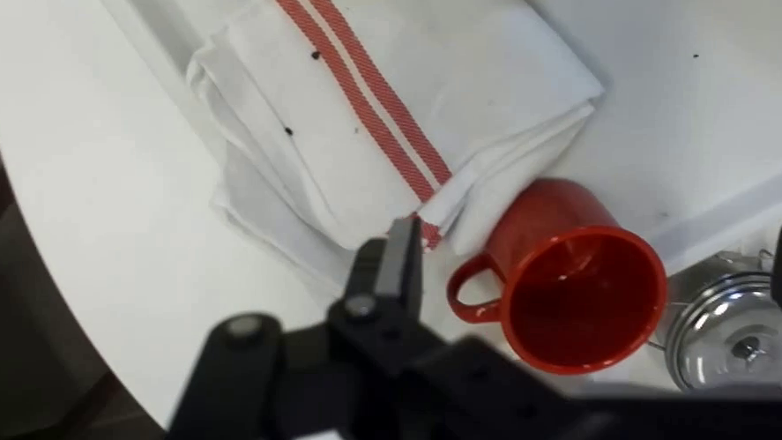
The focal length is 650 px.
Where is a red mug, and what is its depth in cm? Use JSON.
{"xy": [577, 269], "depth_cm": 42.1}
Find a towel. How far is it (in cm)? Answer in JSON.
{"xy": [392, 88], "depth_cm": 35.3}
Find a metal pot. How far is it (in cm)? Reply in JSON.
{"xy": [733, 344], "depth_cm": 42.2}
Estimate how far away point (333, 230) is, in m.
0.376
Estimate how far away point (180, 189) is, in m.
0.382
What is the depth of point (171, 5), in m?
0.340
